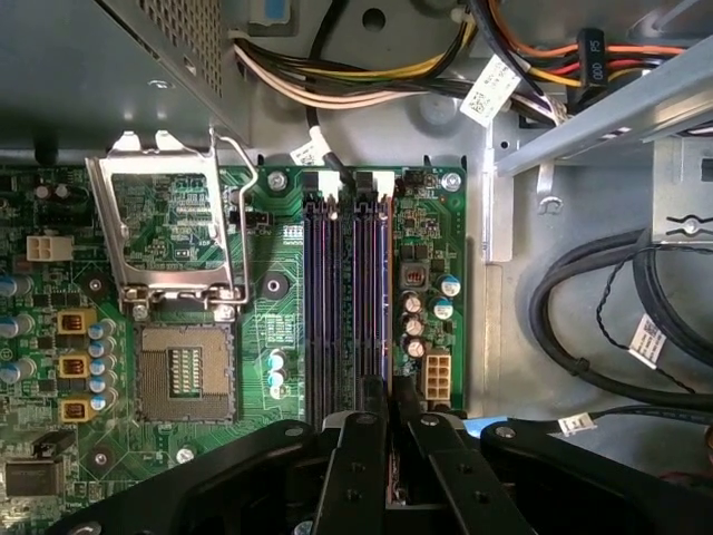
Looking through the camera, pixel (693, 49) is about 76 mm away.
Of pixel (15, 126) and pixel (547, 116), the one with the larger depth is pixel (547, 116).
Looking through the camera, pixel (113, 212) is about 165 mm away.
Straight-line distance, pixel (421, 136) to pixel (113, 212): 128 mm.
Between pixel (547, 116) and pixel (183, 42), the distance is 138 mm.
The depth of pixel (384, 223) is 172 mm.
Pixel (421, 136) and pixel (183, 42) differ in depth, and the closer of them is pixel (183, 42).
